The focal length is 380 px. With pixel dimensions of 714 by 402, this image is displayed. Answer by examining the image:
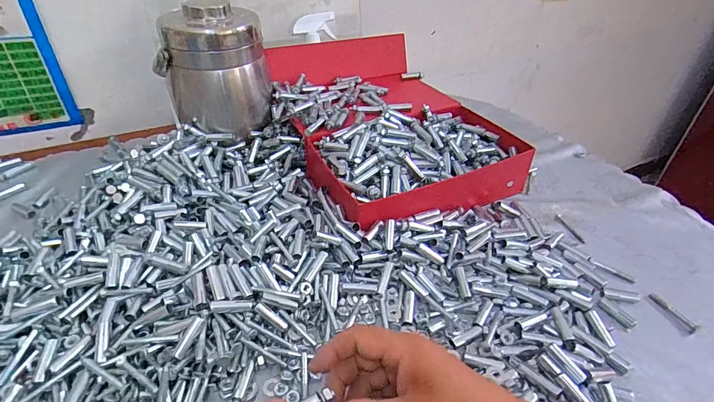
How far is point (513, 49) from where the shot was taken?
1.079 m

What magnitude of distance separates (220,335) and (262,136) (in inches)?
13.75

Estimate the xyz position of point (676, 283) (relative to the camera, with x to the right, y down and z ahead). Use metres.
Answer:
(0.396, 0.102, 0.477)

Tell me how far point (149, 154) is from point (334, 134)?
0.910 feet

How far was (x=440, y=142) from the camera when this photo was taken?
0.601 meters

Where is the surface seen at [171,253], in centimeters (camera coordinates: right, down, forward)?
(-22.0, 6.3, 45.6)

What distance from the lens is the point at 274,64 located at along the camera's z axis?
72.6cm

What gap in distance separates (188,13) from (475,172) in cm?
47.5

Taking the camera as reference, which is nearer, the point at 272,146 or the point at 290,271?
the point at 290,271

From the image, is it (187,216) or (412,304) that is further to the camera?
(187,216)

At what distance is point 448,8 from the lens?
969 millimetres

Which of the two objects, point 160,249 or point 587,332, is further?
point 160,249

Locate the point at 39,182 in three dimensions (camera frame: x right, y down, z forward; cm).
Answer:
(-49.0, -2.9, 59.4)

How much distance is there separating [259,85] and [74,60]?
1.053 feet

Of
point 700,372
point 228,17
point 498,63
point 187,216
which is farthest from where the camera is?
point 498,63

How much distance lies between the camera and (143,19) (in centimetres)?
65.3

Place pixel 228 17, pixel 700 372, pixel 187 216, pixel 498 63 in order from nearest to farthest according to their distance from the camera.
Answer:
pixel 700 372
pixel 187 216
pixel 228 17
pixel 498 63

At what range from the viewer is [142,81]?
2.332 ft

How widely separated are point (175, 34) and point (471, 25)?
0.754 meters

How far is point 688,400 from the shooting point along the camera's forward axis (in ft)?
1.197

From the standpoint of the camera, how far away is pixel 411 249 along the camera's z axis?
47.1 centimetres

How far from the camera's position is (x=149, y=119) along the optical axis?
0.750 metres

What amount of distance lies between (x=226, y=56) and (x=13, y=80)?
0.356 m
